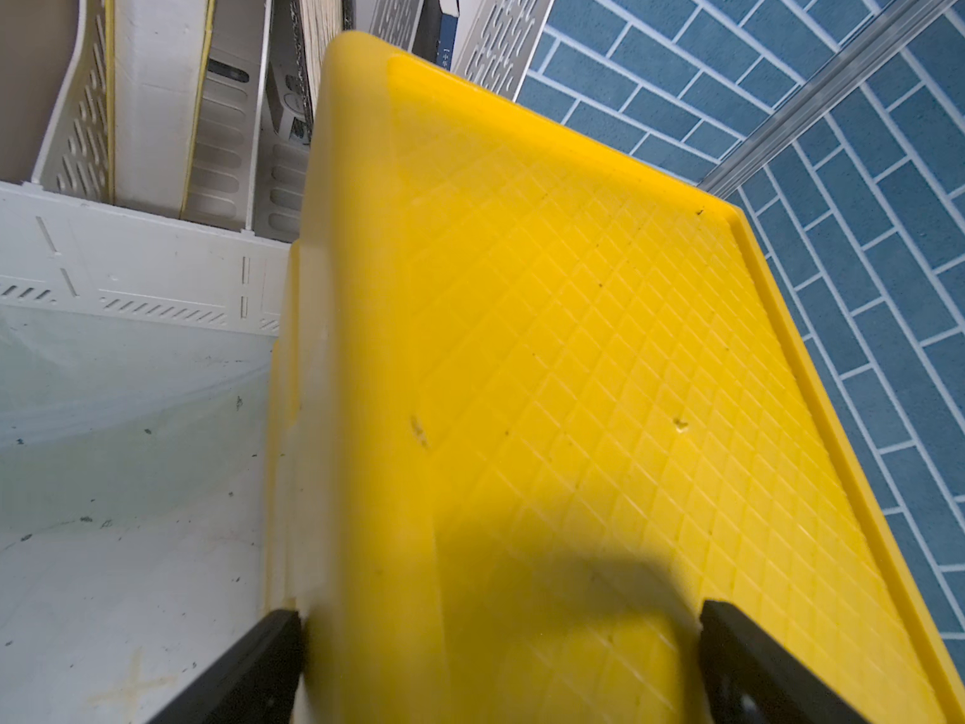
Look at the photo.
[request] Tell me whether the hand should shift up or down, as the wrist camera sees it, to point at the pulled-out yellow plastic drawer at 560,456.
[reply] up
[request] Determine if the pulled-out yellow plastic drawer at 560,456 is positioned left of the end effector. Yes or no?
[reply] No
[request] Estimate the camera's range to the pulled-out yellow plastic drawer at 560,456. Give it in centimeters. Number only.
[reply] 9.1
